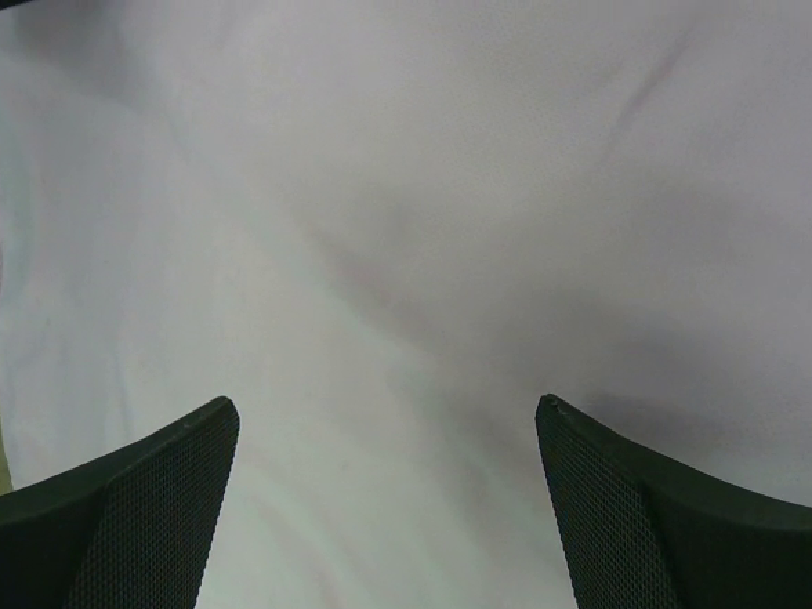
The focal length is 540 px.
<question>State the distance between the gripper fingertips and the white t-shirt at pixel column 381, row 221. (Unit: centimetres)</question>
<answer>7.0</answer>
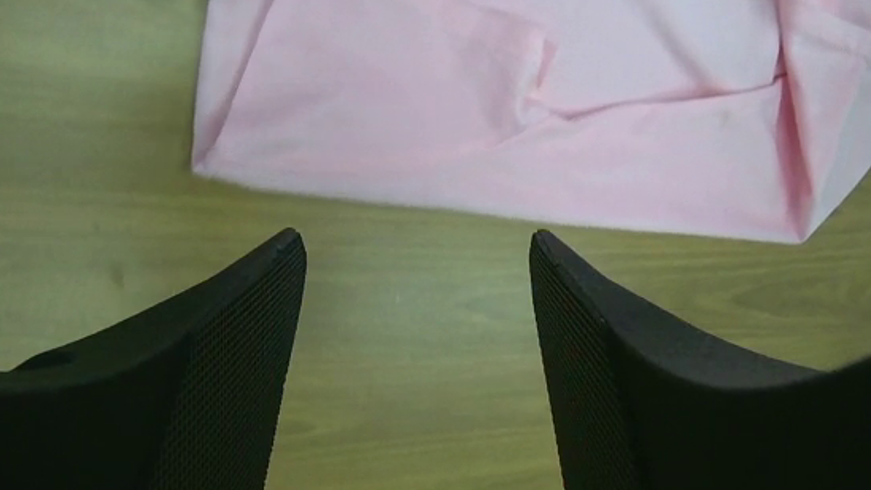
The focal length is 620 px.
<question>State the distance between the gripper fingertips and the pink cloth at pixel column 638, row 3. (Unit: centimetres)</question>
<answer>29.1</answer>
